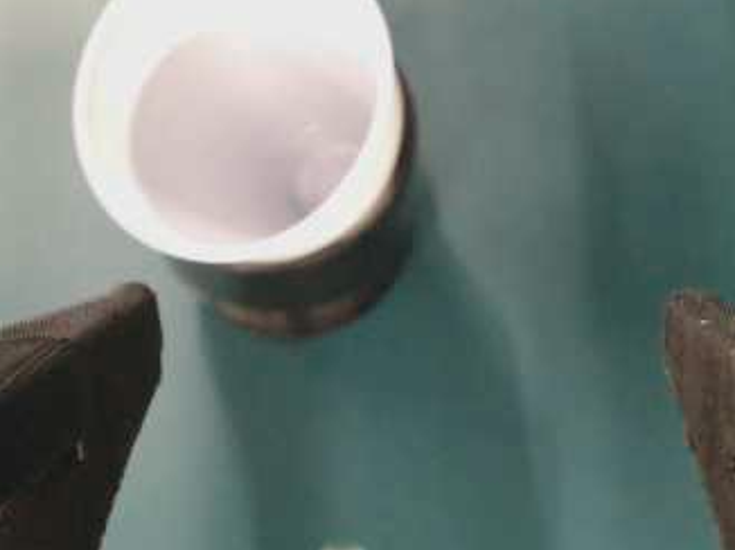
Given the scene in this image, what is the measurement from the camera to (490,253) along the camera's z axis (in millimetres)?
397

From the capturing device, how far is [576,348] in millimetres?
386

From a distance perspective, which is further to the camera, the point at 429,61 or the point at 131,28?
the point at 429,61

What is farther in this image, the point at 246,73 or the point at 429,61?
the point at 429,61

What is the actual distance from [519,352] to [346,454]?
0.180 ft

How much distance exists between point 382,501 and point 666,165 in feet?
0.415

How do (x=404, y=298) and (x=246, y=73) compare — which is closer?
(x=246, y=73)

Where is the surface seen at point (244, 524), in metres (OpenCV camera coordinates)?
(-0.032, 0.066, 0.374)

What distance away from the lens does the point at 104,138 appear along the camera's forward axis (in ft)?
1.093

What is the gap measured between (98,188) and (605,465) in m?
0.151

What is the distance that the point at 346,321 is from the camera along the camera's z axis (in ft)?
1.276

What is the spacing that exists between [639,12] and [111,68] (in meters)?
0.167

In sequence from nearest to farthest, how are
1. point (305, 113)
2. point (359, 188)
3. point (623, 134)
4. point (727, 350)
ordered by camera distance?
point (727, 350) → point (359, 188) → point (305, 113) → point (623, 134)

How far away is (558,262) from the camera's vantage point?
0.395 m

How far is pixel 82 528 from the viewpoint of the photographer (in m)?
0.113

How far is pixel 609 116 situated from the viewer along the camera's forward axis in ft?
1.346

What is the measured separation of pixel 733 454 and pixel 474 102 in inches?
12.45

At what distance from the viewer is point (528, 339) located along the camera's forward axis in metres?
0.388

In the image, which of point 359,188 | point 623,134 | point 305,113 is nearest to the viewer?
point 359,188

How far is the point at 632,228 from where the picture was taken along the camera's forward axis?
398 millimetres

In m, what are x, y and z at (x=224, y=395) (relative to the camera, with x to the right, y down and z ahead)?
(-0.039, 0.033, 0.387)

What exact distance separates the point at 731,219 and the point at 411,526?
126mm

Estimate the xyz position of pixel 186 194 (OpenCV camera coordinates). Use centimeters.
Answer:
(-4.4, -1.9, 34.8)
